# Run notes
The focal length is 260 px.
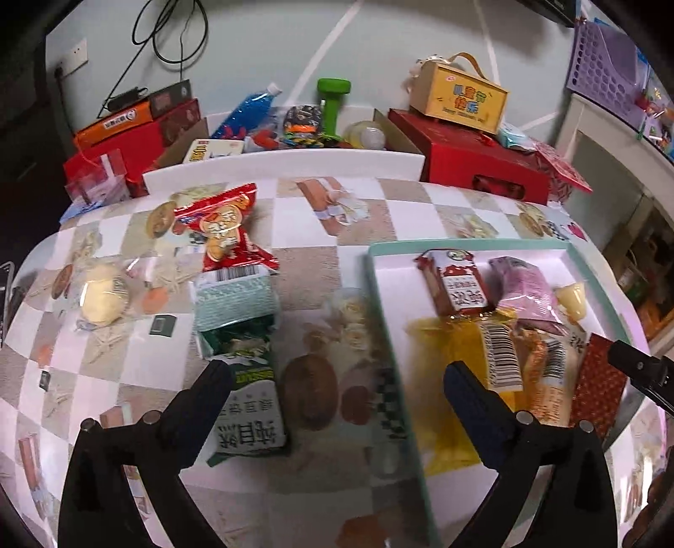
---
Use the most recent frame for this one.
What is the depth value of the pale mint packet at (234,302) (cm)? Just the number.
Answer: 16.8
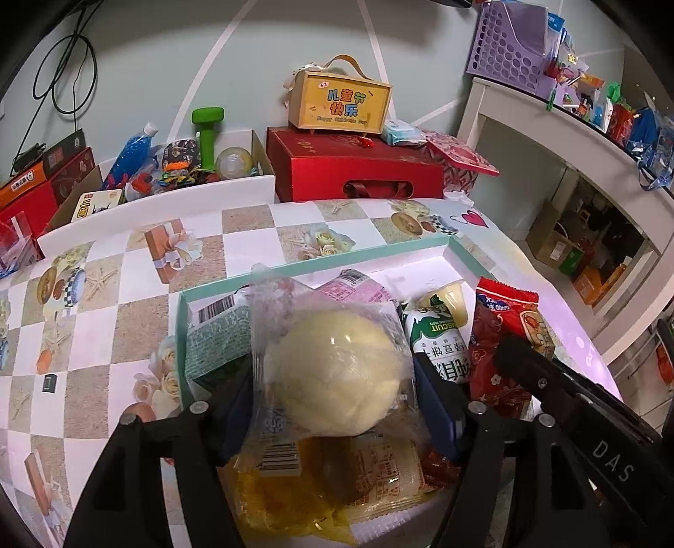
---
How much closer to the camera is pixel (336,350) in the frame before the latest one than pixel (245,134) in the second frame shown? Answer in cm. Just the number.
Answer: 32.1
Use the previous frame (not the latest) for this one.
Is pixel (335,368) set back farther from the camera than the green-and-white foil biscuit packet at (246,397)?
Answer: yes
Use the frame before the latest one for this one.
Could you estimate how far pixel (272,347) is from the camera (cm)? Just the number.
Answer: 17.7
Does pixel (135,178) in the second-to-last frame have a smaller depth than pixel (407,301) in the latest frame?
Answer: no
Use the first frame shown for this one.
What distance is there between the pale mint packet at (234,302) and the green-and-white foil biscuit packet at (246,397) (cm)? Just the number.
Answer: 6.6
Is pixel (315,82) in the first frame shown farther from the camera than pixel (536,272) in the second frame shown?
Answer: yes
